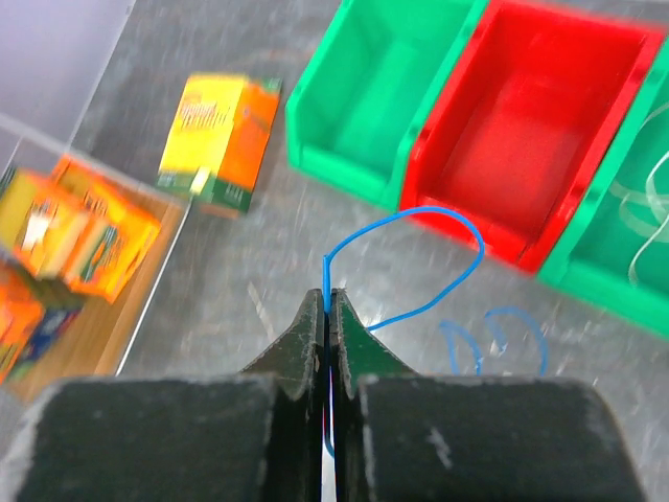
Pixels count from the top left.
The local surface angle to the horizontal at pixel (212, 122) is 2°.
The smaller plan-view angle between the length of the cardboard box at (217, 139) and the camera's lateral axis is 75°.
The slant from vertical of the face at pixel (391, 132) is 90°.
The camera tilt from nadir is 22°.
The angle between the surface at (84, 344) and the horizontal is 2°.
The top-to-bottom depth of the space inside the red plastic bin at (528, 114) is 7.9 centimeters.
